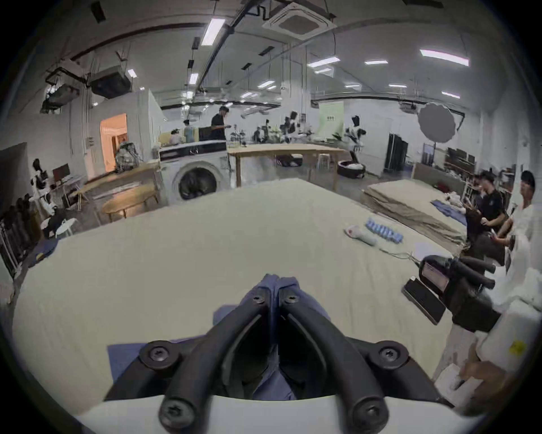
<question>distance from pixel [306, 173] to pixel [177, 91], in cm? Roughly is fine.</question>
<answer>around 741 cm</answer>
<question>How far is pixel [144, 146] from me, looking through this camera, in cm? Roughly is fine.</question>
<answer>around 415 cm</answer>
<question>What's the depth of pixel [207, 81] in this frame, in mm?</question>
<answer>around 5537 mm</answer>
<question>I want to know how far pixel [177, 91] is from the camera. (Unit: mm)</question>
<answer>around 5226 mm</answer>
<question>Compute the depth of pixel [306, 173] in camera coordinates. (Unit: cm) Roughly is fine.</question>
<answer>around 382 cm</answer>
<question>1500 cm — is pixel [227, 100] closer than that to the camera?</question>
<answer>yes</answer>
